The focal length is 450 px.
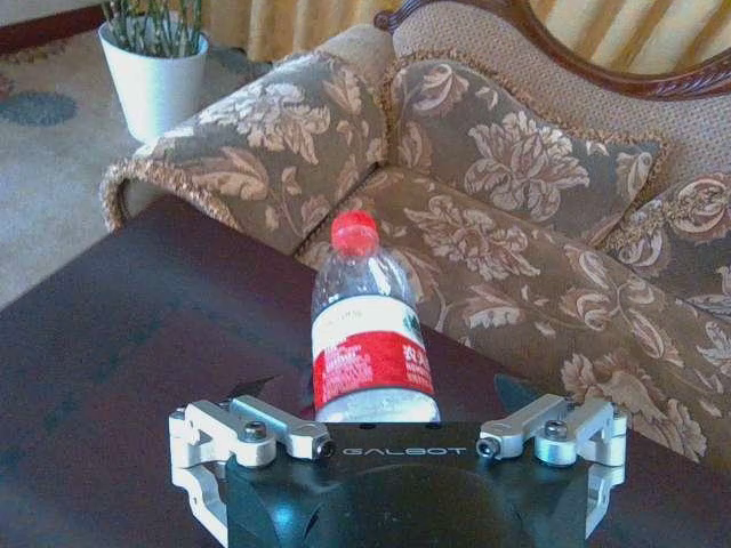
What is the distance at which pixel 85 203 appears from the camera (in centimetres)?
141.4

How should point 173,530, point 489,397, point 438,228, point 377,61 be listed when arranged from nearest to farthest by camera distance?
1. point 173,530
2. point 489,397
3. point 438,228
4. point 377,61

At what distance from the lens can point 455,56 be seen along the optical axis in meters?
1.097

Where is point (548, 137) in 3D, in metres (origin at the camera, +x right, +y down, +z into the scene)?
(0.448, -0.352, 1.106)

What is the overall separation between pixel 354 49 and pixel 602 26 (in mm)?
982

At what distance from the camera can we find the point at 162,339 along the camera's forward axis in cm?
27.0

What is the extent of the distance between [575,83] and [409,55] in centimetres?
45.5

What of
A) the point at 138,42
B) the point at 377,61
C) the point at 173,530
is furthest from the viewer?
the point at 138,42

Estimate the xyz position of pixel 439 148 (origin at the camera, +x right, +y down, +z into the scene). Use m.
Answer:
(0.180, -0.328, 1.127)

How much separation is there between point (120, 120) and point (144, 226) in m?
1.695

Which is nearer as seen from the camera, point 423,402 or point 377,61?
point 423,402

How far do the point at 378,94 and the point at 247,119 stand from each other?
420mm

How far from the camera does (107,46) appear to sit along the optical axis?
4.593 ft

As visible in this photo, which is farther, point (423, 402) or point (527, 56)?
point (527, 56)

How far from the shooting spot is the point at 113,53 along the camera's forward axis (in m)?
1.409

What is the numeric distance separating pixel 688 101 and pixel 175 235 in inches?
52.43

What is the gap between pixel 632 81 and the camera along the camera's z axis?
1183 mm

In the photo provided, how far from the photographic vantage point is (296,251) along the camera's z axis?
2.833 ft

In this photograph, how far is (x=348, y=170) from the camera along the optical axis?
1008 mm

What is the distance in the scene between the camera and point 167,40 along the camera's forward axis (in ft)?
4.707

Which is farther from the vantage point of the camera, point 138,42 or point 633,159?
point 138,42

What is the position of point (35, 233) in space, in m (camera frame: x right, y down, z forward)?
(-0.969, -0.135, 1.303)

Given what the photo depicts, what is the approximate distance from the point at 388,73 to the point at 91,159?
109.7 cm
